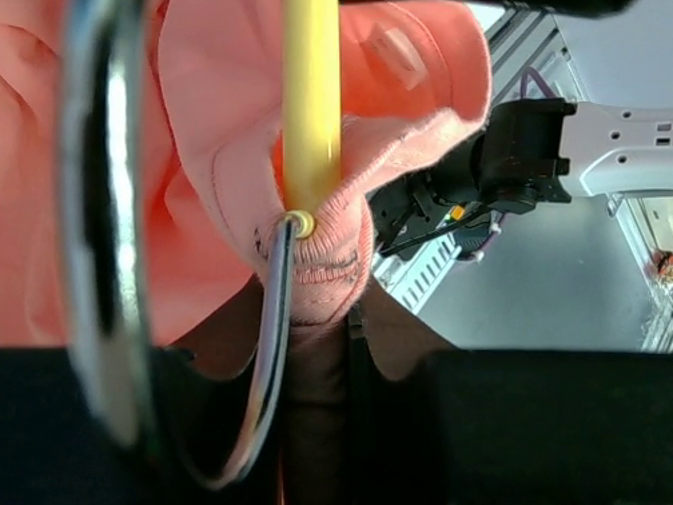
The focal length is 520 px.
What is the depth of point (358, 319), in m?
0.092
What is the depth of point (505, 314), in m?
0.584
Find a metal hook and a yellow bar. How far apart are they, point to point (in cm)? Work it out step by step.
Metal hook: pixel (99, 207), depth ≈ 5.2 cm
Yellow bar: pixel (313, 44), depth ≈ 10.5 cm
Difference across the image ≈ 3.7 cm
Depth difference = 10.5 - 5.2 = 5.3 cm
Total distance = √(difference across the image² + depth difference²) = √(3.7² + 5.3²) = 6.5 cm
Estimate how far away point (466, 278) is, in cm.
55.0
